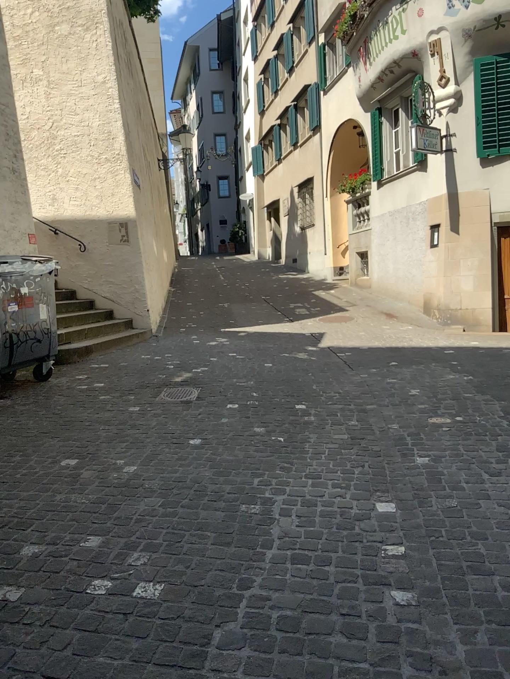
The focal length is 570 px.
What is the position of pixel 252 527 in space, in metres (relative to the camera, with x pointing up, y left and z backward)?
(-0.91, 0.02, -2.69)

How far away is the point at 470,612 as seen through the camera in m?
2.03

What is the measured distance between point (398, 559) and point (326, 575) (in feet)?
1.08

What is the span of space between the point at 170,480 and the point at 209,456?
1.46 ft

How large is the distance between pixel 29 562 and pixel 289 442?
1.92 metres

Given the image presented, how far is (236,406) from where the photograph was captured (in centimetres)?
494

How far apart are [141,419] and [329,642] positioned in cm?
289

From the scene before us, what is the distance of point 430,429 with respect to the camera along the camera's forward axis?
13.3 feet

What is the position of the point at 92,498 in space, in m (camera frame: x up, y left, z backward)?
(-0.87, 0.88, -3.05)

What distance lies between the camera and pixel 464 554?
240cm

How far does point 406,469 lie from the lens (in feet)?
11.0

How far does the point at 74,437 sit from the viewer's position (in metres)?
4.10

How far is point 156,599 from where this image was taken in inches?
85.1

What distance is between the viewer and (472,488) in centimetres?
301

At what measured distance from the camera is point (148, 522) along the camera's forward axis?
276cm

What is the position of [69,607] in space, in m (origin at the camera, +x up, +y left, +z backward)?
(-1.01, 0.70, -2.13)

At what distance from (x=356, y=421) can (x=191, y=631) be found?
2.63 meters
